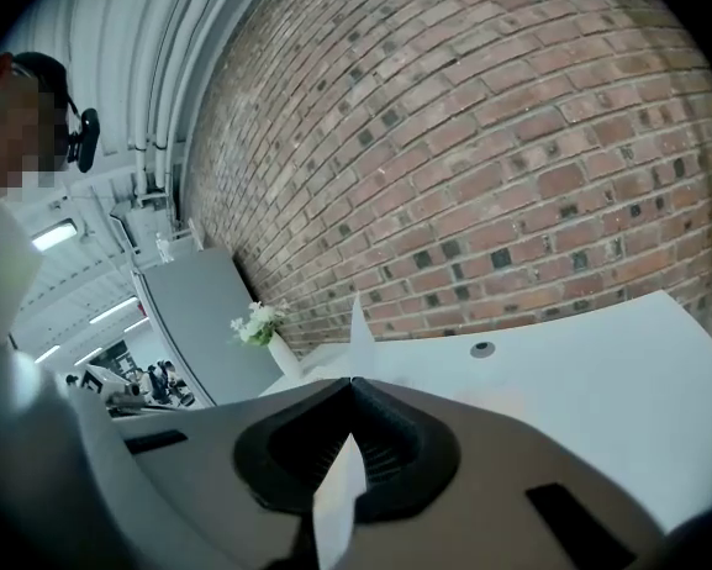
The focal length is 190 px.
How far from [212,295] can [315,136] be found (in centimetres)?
94.5

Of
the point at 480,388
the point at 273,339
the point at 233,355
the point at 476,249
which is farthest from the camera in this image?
the point at 233,355

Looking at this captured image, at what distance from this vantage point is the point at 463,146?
0.318 metres

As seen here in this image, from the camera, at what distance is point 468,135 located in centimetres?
30.1

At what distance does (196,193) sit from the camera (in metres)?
1.231

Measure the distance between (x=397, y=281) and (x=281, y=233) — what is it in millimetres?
537

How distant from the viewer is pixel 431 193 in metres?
0.400

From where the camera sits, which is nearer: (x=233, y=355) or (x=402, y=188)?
(x=402, y=188)

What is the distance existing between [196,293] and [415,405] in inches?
46.01

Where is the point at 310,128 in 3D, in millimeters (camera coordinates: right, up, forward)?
(-143, 499, 487)

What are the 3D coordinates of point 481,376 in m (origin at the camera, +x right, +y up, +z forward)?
(0.255, -0.184, 0.312)

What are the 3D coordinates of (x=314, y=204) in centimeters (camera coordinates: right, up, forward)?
(-14.2, 27.7, 60.2)

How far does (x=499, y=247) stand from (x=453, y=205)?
0.141 meters

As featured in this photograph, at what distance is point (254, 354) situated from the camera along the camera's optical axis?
0.968 metres

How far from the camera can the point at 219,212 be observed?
3.493 ft

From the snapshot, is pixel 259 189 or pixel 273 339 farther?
pixel 259 189

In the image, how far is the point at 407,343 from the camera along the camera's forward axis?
1.887 feet

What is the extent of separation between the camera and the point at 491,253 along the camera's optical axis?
376 millimetres

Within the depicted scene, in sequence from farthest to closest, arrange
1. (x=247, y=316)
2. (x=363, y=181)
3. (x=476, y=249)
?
(x=247, y=316) > (x=363, y=181) > (x=476, y=249)

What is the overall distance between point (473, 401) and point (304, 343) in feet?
3.101

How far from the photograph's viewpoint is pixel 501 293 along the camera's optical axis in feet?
1.285

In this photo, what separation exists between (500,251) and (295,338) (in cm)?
109.0

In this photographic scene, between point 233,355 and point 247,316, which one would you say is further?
point 247,316
